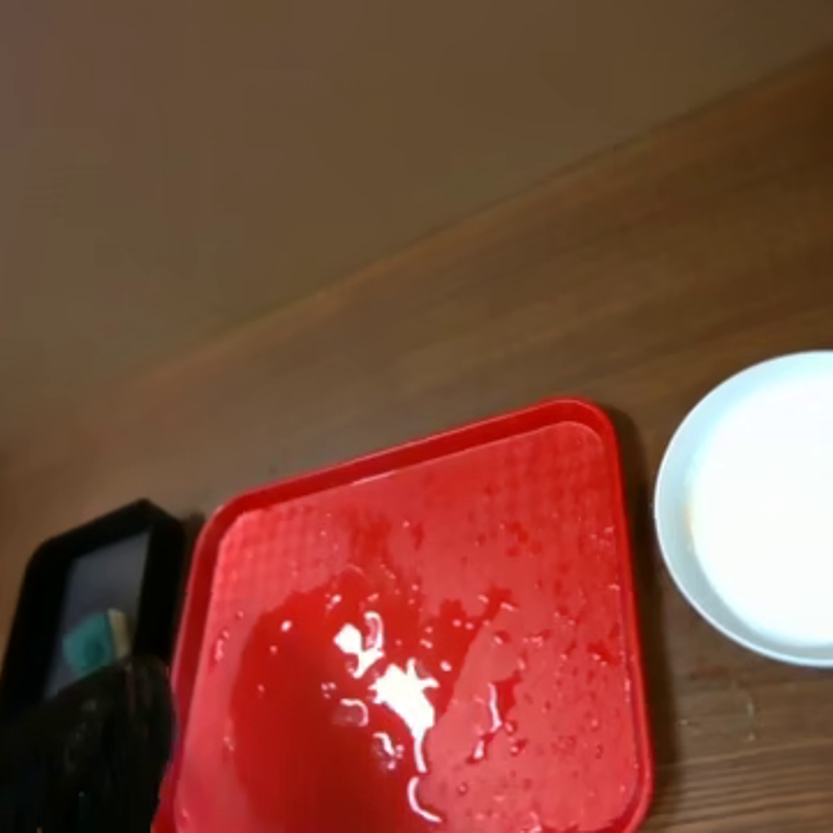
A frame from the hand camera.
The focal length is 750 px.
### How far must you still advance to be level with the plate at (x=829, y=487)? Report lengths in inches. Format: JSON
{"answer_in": 12.5}

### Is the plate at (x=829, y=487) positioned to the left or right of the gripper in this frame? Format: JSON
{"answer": "right"}

